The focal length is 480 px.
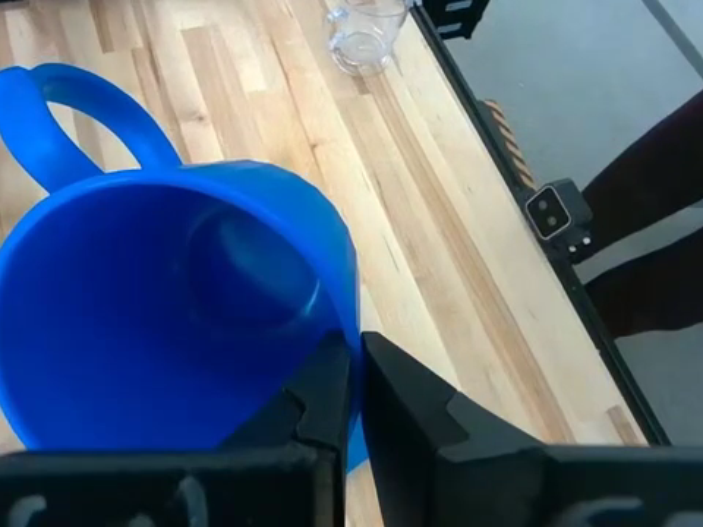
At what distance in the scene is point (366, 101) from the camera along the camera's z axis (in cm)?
52.9

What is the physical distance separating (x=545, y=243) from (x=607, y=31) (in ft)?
5.42

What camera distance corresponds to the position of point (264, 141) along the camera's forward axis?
0.48 meters

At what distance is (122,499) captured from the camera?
3.4cm

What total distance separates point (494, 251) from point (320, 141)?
21.0 centimetres

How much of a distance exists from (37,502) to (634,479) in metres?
0.04

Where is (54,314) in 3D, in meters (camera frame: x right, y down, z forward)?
(-0.076, 0.013, 0.114)

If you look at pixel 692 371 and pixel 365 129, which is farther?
pixel 692 371

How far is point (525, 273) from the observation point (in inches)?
19.12

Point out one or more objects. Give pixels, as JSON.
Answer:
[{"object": "handle", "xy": [71, 113]}]

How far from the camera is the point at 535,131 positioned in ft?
4.97

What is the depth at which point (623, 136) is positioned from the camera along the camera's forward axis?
158.2 centimetres

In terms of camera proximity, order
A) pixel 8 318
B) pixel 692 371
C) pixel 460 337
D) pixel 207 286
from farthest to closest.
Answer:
1. pixel 692 371
2. pixel 460 337
3. pixel 207 286
4. pixel 8 318

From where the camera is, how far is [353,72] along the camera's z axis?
54.1cm

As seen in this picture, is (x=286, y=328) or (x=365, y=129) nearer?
(x=286, y=328)

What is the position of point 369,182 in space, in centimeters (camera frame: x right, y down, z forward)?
(1.8, -8.3, 49.0)

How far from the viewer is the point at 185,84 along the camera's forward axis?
49.0 cm

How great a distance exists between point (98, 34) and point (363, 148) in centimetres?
31.4
